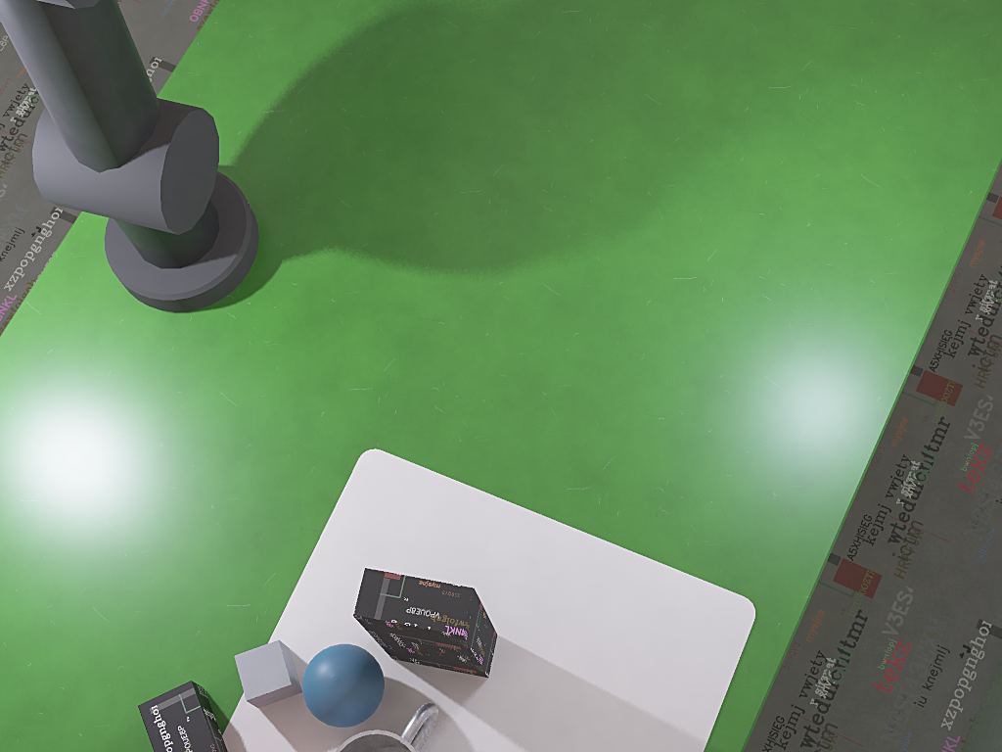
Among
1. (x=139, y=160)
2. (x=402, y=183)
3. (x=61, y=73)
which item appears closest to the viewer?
(x=61, y=73)

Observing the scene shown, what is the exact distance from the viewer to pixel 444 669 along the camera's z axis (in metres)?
1.219

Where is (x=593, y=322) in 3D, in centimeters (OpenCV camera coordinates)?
(8.4, -4.8, 132.2)

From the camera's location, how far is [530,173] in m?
1.384

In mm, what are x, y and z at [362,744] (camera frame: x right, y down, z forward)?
(-109, 290, 1154)

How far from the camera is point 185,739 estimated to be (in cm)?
118.1

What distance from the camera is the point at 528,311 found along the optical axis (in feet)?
4.371

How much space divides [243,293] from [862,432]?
1.891ft

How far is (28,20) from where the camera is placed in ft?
3.376

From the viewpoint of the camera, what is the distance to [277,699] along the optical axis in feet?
3.997

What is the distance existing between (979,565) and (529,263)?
1.026 m

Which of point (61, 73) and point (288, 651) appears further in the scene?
point (288, 651)

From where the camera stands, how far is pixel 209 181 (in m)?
1.266

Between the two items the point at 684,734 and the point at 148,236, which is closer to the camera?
the point at 684,734

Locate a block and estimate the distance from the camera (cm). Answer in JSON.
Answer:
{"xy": [268, 674], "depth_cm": 119.4}

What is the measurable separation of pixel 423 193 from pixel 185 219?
24.8cm

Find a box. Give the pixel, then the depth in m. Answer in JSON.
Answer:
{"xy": [427, 622], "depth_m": 1.061}

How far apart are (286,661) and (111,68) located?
0.490 metres

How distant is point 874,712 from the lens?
199.8 centimetres
